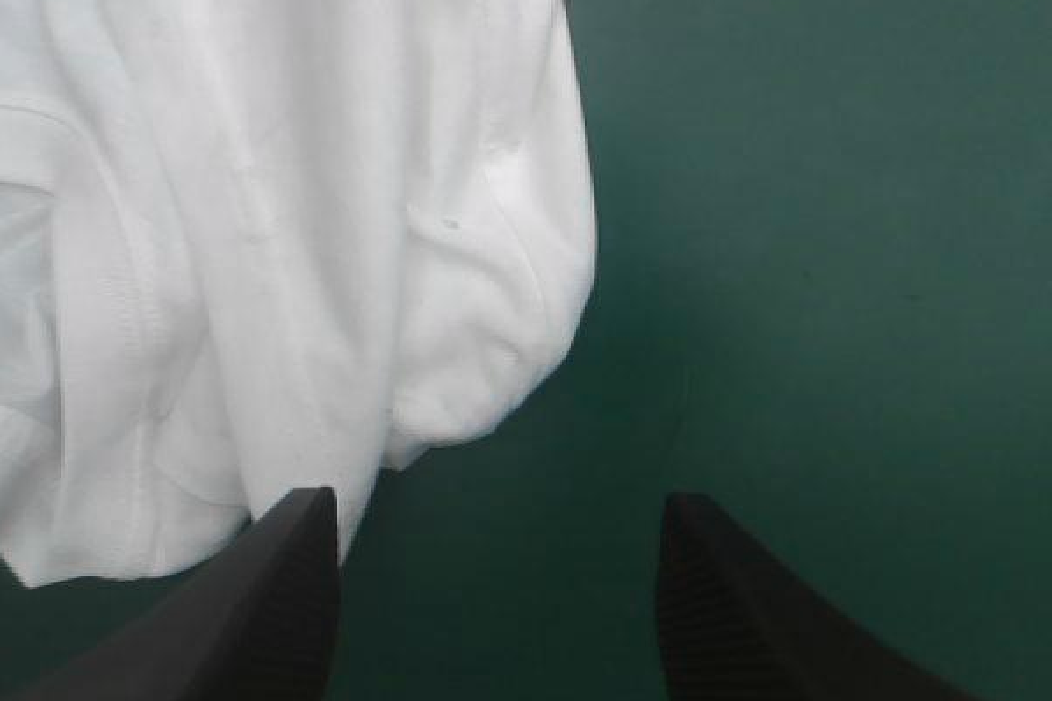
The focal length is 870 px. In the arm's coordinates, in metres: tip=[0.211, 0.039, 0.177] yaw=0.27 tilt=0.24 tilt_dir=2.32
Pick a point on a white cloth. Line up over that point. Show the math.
White cloth: at (262, 224)
Spot straight below the gripper: (533, 400)
Gap right in the image ≈ -0.066 m
Gap up in the image ≈ 0.041 m
Image right, in the arm's axes = (cos(yaw), sin(yaw)) = (cos(0.27), sin(0.27)) = (0.964, 0.267)
Image up, in the arm's axes = (-sin(yaw), cos(yaw)) = (-0.267, 0.964)
Move = gap right * image right + gap up * image up = -0.066 * (0.964, 0.267) + 0.041 * (-0.267, 0.964) = (-0.075, 0.022) m
Target = tip + move = (0.211, 0.039) + (-0.075, 0.022) = (0.136, 0.061) m
Length of the move = sqrt((-0.075)^2 + 0.022^2) = 0.078 m
Lined up before moving (within 0.02 m)? 0.078 >= 0.02, so no
